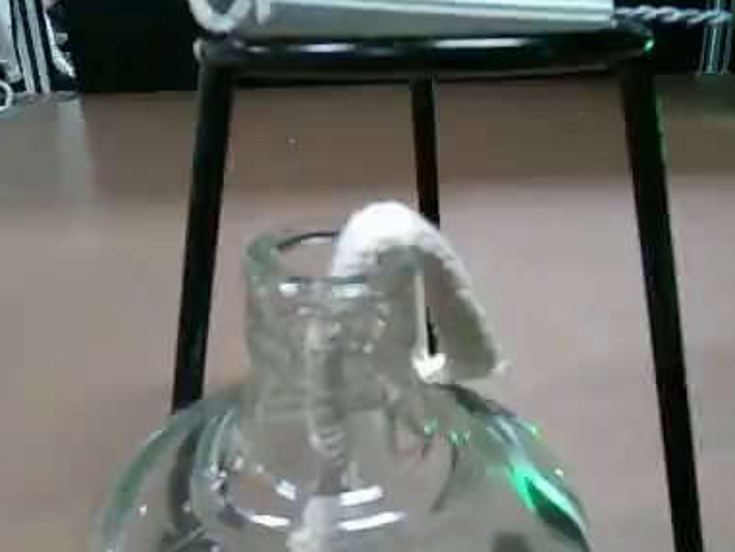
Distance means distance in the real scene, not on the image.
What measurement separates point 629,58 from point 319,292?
0.06 metres

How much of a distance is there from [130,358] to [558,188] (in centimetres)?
36.0

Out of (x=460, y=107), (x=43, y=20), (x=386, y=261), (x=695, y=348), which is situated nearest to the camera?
(x=386, y=261)

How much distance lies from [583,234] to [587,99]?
2.138ft

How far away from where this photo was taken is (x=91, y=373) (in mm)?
295

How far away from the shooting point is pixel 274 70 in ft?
0.37

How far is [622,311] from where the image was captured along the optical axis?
33.6 centimetres

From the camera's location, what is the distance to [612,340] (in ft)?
1.01

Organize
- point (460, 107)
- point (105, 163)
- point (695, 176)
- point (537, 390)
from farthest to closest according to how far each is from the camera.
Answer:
point (460, 107), point (105, 163), point (695, 176), point (537, 390)

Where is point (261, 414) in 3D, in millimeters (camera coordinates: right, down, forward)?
(-15, 20, 109)

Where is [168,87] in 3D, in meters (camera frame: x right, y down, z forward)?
(-0.331, -0.313, 1.280)

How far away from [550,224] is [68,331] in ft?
0.94

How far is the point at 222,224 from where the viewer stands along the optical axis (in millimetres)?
493

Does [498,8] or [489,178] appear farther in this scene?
[489,178]

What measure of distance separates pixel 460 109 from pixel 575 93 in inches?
9.17

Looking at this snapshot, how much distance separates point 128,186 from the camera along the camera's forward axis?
2.000 feet

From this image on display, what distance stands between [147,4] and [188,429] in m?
1.25

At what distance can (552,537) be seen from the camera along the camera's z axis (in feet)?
0.37

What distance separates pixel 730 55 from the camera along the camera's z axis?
4.246ft

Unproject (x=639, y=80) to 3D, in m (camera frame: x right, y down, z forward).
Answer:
(0.043, -0.031, 0.119)

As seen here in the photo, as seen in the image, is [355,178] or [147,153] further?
[147,153]

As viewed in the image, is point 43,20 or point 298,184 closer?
point 298,184

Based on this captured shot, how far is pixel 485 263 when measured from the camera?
40.5 cm
